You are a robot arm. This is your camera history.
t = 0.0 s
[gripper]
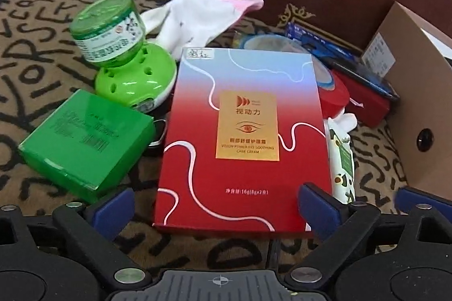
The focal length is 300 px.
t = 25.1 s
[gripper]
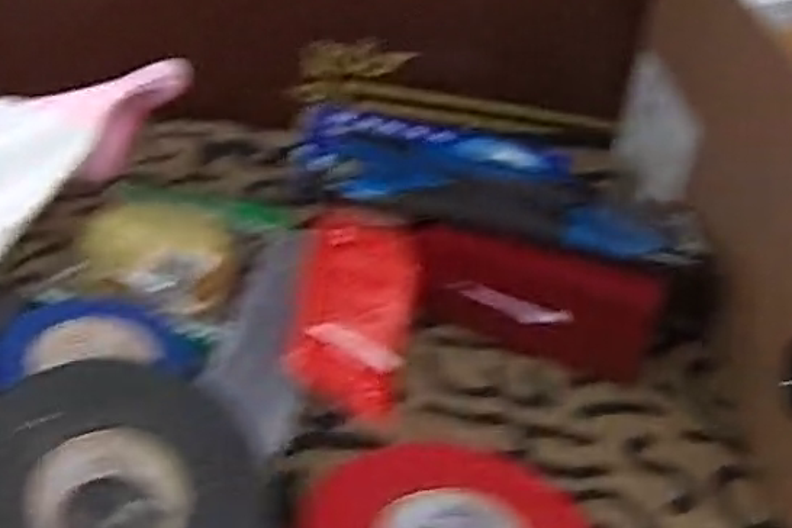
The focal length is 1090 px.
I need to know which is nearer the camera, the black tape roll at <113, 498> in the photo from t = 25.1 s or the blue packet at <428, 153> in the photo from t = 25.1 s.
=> The nearer to the camera, of the black tape roll at <113, 498> in the photo from t = 25.1 s and the blue packet at <428, 153> in the photo from t = 25.1 s, is the black tape roll.
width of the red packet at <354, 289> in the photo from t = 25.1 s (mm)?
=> The estimated width of the red packet at <354, 289> in the photo from t = 25.1 s is 38 mm.
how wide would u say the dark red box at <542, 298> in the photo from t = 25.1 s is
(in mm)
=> From the image, the width of the dark red box at <542, 298> in the photo from t = 25.1 s is estimated at 38 mm.
